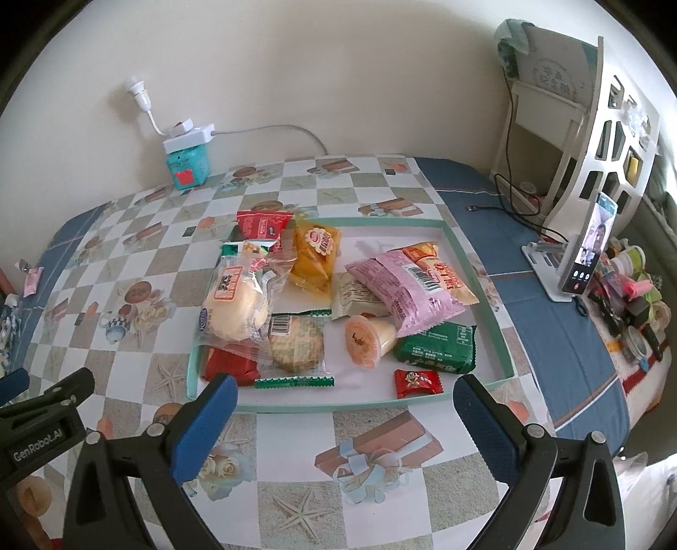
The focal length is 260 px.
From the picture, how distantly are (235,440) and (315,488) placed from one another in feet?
0.262

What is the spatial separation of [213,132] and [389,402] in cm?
56.2

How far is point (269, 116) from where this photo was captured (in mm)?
440

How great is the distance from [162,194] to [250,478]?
594 mm

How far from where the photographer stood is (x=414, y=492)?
0.160 m

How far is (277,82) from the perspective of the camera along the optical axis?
38.2 centimetres

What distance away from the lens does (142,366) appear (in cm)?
22.2

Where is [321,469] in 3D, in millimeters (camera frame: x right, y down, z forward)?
(-18, 137, 176)

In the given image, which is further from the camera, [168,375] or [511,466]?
[168,375]

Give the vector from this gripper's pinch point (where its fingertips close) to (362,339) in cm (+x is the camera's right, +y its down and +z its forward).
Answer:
(1.5, -0.1, 9.2)

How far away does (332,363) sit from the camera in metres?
0.237

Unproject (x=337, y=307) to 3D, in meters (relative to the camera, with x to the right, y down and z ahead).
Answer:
(-0.006, 0.009, 0.262)

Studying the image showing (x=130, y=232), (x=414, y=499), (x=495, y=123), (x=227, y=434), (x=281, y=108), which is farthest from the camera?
(x=495, y=123)

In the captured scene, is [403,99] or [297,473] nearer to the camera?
[297,473]

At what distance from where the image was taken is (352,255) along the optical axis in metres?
0.326

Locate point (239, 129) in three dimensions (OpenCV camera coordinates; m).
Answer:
(-0.226, -0.370, 0.448)

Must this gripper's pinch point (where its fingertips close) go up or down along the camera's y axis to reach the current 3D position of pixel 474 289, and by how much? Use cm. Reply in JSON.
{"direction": "up", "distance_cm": 4.7}

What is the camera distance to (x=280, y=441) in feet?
0.627

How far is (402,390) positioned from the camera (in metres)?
0.209

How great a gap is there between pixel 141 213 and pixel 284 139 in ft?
1.172

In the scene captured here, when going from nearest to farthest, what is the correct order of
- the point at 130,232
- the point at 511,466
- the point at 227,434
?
the point at 511,466 < the point at 227,434 < the point at 130,232

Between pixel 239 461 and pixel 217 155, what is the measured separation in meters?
0.599

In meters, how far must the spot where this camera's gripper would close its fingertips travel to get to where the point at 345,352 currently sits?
0.116

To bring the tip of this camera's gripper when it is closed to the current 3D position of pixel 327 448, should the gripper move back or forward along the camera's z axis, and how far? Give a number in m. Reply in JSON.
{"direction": "forward", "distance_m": 0.059}

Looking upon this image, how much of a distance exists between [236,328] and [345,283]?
124mm

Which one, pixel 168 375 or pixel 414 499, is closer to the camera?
pixel 414 499

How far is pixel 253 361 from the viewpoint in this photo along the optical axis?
0.213 metres
